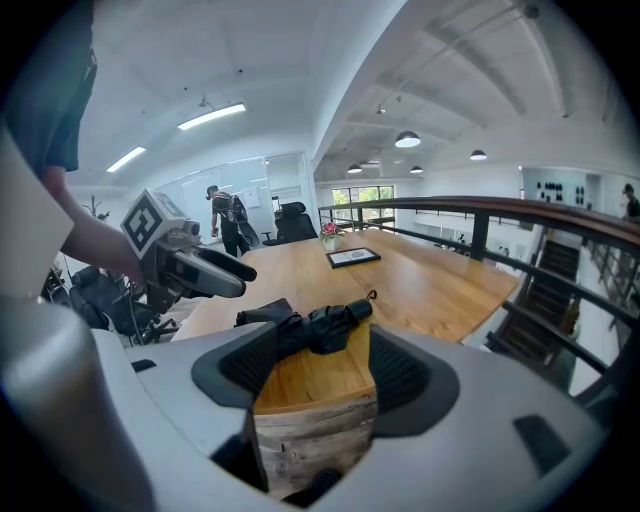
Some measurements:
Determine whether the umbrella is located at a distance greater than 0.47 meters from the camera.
No.
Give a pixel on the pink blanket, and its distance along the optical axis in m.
Not in this picture.
